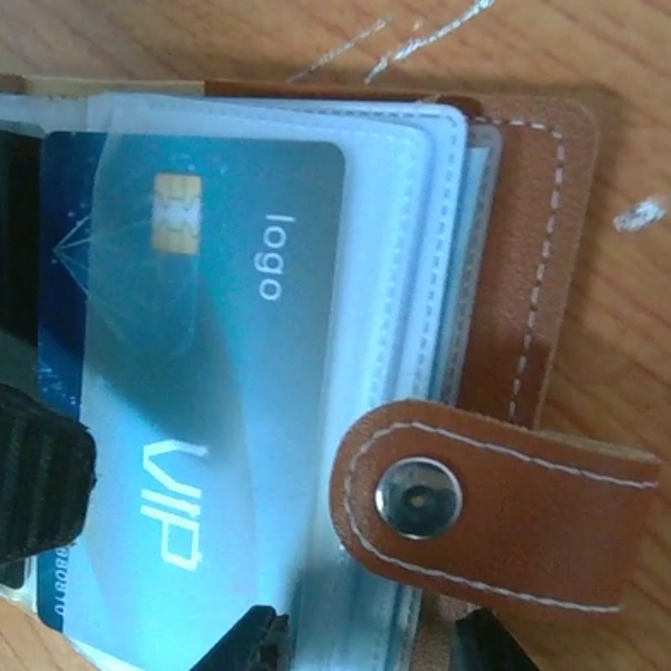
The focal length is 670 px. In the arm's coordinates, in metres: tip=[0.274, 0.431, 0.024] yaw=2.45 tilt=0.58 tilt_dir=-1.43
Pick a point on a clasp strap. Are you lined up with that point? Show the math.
Clasp strap: at (504, 514)
Where the gripper would land: (376, 635)
Gap right in the image ≈ 0.021 m
Gap up in the image ≈ 0.022 m
Image right, in the arm's axes = (cos(yaw), sin(yaw)) = (cos(2.45), sin(2.45)) = (-0.770, 0.638)
Image up, in the arm's axes = (-sin(yaw), cos(yaw)) = (-0.638, -0.770)
Move = gap right × image right + gap up × image up = 0.021 × (-0.770, 0.638) + 0.022 × (-0.638, -0.770) = (-0.030, -0.004) m
Goal = tip + move = (0.274, 0.431) + (-0.030, -0.004) = (0.244, 0.427) m
Distance to move = √((-0.030)² + (-0.004)²) = 0.030 m
Lined up (within 0.02 m)? 0.030 ≥ 0.02, so no
